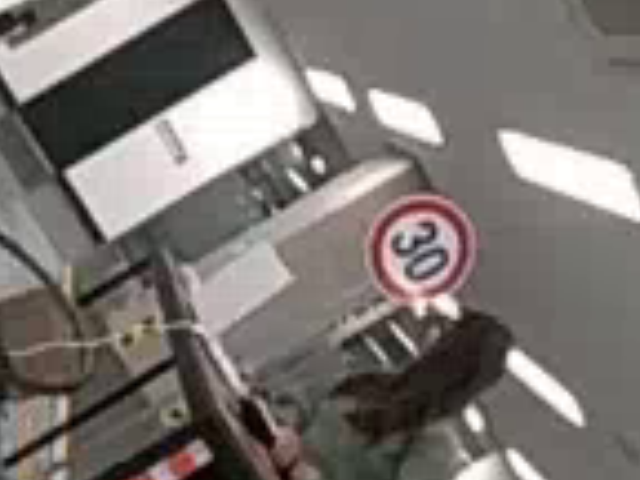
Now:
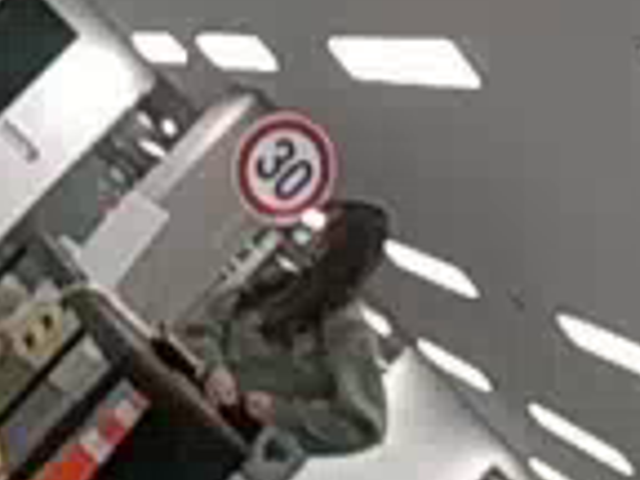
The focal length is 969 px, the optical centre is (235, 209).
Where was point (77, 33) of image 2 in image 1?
[255, 53]
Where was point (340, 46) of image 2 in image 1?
[510, 140]
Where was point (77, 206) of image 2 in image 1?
[215, 211]
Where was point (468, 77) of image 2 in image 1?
[636, 209]
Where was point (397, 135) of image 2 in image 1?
[545, 243]
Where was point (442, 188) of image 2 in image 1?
[576, 309]
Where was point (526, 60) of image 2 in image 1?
out of view
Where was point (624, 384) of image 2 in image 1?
out of view
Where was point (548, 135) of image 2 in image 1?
out of view
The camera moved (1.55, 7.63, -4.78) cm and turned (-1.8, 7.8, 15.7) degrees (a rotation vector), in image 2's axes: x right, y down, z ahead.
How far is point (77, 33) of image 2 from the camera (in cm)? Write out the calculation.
Same point in image 1: (255, 53)
Lens distortion: small
Corrected for the turn = (255, 53) rotated by (1.8, -7.8, -15.7) degrees = (76, 39)
Disparity in y = 39 − 33 = 6 px, too small to triangulate
Depth ≈ 783.2 cm
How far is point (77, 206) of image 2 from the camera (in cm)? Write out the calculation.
Same point in image 1: (215, 211)
Lens distortion: small
Corrected for the turn = (215, 211) rotated by (1.8, -7.8, -15.7) degrees = (81, 204)
Disparity in x = 81 − 77 = 4 px, too small to triangulate
Depth ≈ 789.8 cm
